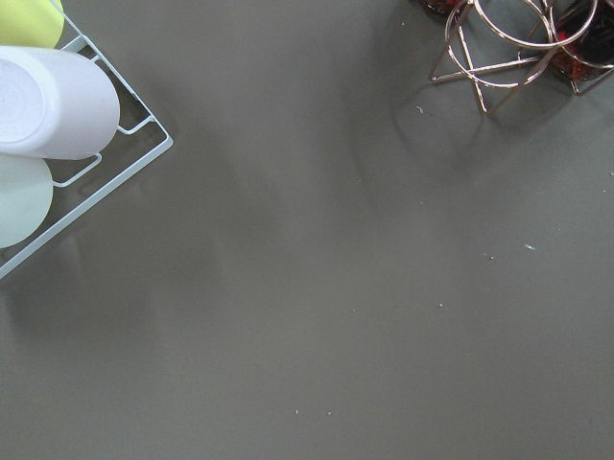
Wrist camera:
Can you tell how far the spot at pixel x=59, y=154 is from the camera? In cm, please.

It's roughly 28.7 centimeters from the lens.

Between the spot at pixel x=59, y=154 and the spot at pixel x=246, y=111, what's the distance? In cm, please.

It's about 17.0 centimeters.

what is distance of the spot at pixel x=430, y=441 to the camera
In cm, please.

Maybe 36.7 centimeters.

How far is the spot at pixel x=246, y=111 from me, looking through this camera? In cm, please.

Looks like 40.7 centimeters.

What is the direct line distance between the spot at pixel x=430, y=441 and the spot at pixel x=176, y=342? In cm, please.

Estimated: 22.7 centimeters.

What's the depth of the spot at pixel x=48, y=351 in this frame? In cm, please.

Maybe 37.5 centimeters.

I want to know how far the spot at pixel x=176, y=342 is from the camera. In cm, please.

The depth is 37.7 centimeters.

Along the viewing direction, how far away is the spot at pixel x=126, y=310? In cm, please.

Approximately 38.1 centimeters.

